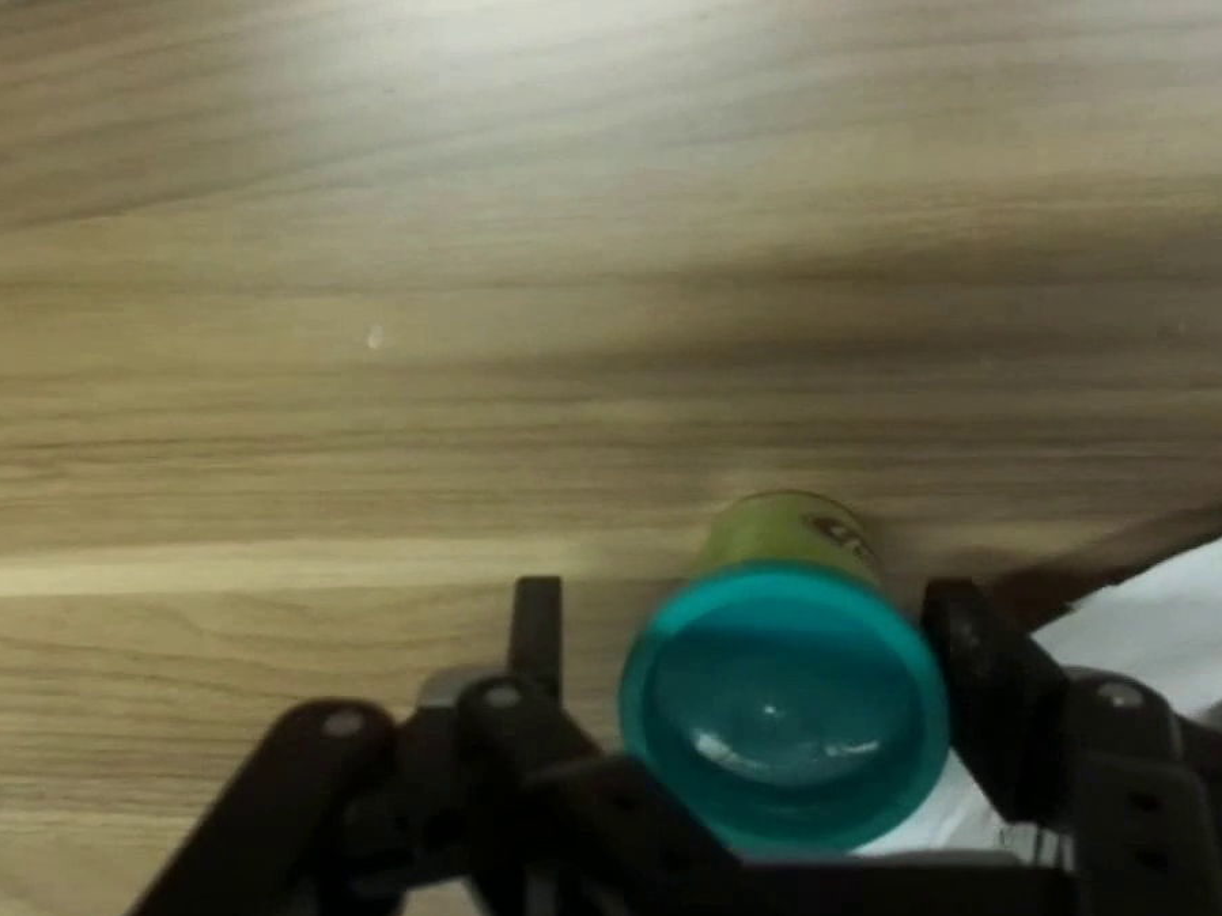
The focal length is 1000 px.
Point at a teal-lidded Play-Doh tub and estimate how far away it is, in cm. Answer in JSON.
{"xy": [784, 722], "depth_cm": 16.2}
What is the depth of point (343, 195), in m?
0.196
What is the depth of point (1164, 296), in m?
0.175
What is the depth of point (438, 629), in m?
0.226
